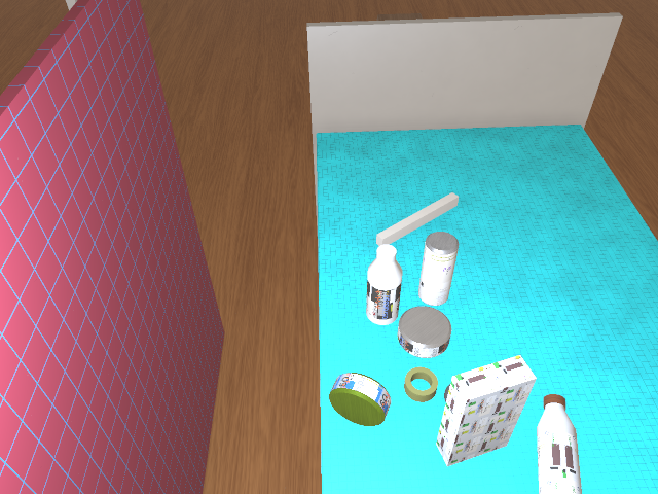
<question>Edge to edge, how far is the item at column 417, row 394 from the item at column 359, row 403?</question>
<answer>0.045 m</answer>
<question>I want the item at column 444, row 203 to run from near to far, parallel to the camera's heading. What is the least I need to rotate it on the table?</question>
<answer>54 degrees</answer>
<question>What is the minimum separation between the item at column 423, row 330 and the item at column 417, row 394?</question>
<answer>0.027 m</answer>
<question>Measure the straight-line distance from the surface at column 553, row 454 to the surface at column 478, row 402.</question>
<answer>0.160 m</answer>
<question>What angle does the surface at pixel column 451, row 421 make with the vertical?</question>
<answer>0 degrees</answer>
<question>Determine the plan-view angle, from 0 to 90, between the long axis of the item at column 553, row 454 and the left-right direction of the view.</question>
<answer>77 degrees</answer>
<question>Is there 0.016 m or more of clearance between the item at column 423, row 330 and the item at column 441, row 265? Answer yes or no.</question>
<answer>Yes</answer>
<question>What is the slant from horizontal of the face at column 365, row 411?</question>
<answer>90 degrees</answer>
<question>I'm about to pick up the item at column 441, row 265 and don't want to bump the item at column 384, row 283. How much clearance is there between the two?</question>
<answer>0.045 m</answer>
